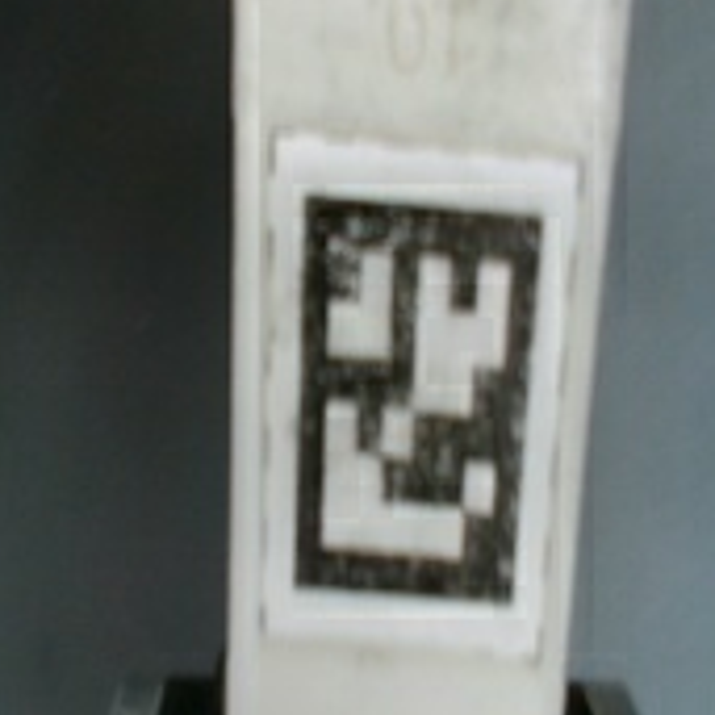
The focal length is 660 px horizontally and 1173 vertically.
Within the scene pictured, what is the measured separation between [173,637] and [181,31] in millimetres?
73

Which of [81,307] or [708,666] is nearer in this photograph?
[81,307]

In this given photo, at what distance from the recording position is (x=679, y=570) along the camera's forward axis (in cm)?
15.4

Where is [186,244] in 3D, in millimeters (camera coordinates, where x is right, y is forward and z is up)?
(-35, 132, 13)

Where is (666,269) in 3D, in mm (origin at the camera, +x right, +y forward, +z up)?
(65, 142, 10)

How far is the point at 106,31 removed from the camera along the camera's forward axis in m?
0.125

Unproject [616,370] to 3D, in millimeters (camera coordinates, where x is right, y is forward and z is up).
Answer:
(56, 145, -2)

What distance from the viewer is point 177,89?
0.127m

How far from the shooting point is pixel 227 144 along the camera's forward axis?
13.0 cm

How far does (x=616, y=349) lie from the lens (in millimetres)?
144

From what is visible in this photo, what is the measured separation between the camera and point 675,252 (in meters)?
0.142

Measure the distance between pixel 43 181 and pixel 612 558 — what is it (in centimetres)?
12.9

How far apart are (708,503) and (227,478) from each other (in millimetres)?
107

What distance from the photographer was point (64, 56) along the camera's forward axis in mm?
124

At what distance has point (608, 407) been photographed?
0.146 metres

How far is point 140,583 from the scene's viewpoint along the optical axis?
0.143m

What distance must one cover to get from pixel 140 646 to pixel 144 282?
4.7 cm

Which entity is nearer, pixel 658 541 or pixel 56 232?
pixel 56 232

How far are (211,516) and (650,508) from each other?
9.7 centimetres

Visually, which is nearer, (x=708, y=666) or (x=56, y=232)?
(x=56, y=232)

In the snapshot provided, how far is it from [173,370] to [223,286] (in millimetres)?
15
